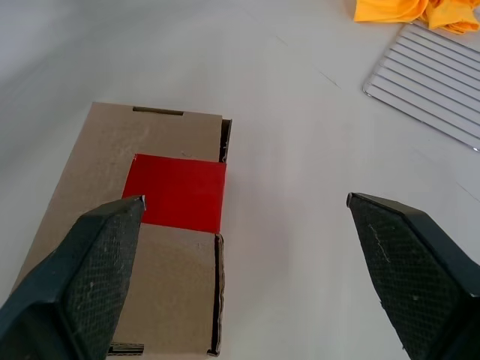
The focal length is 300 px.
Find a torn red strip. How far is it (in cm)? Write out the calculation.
Pixel: (182, 190)
Edges: (124, 187), (222, 198)
Size in pixels = √((222 - 124)² + (198 - 187)²) = 99 px
True size ≈ 5.3 cm
Distance = focal length × true size / size in pixels = 300 × 5.3 / 99 = 16.1 cm
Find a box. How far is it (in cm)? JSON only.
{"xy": [170, 318], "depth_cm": 12.5}
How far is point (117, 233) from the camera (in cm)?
7.8
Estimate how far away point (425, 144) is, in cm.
29.3
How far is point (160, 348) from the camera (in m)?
0.12
